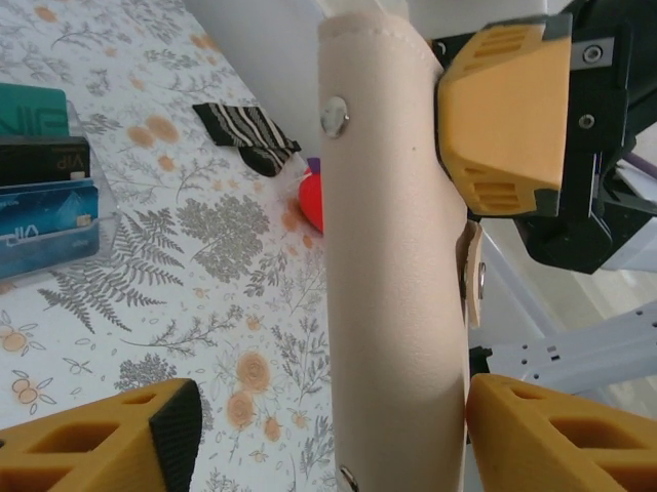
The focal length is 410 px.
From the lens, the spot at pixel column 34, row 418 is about 251 millimetres away.
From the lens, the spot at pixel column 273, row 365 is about 419 millimetres away.
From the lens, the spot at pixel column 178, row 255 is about 402 millimetres away.
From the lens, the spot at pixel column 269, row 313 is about 455 millimetres away.
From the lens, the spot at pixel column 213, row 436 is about 331 millimetres away.
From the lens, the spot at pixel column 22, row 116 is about 284 millimetres away.
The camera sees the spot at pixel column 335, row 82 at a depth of 72 millimetres.
